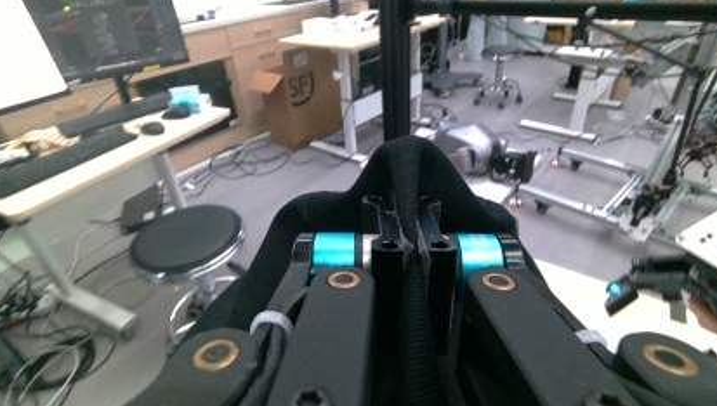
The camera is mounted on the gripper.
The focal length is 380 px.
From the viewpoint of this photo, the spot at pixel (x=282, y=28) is 2.64 m away.
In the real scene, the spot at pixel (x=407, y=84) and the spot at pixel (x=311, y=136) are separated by 1.37 m, point to point.
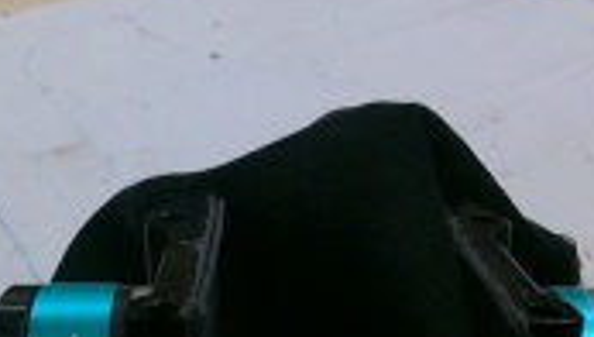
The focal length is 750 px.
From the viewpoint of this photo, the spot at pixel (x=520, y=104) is 0.40 m away.
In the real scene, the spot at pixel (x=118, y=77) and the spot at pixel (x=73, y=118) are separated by 0.04 m, point to point.
